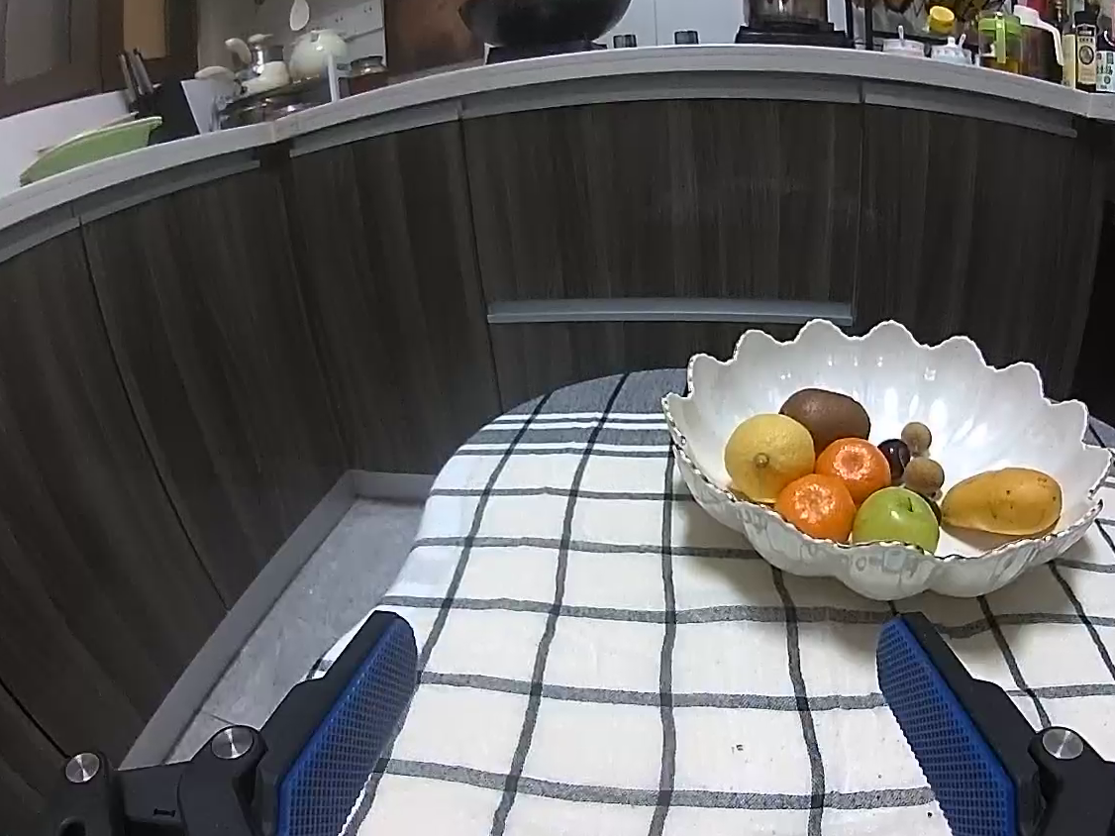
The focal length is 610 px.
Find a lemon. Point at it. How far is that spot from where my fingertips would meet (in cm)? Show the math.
Where the fingertips would meet: pixel (645, 608), depth ≈ 13.1 cm
Lemon: pixel (771, 449), depth ≈ 33.4 cm
Ahead = object depth − fingertip depth = 33.4 − 13.1 = 20.3 cm
Right of the fingertips ≈ 7.0 cm
Down from the fingertips ≈ -3.5 cm
Straight-line distance = √(ahead² + right² + down²) = √(20.3² + 7.0² + (-3.5)²) = 21.8 cm
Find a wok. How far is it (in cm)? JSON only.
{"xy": [557, 10], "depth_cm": 85.1}
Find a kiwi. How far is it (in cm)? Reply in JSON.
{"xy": [827, 413], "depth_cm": 37.9}
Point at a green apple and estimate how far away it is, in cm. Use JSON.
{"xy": [892, 516], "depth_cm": 29.2}
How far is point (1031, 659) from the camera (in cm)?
25.8
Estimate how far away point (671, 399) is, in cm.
37.6
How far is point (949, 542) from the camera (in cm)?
33.2
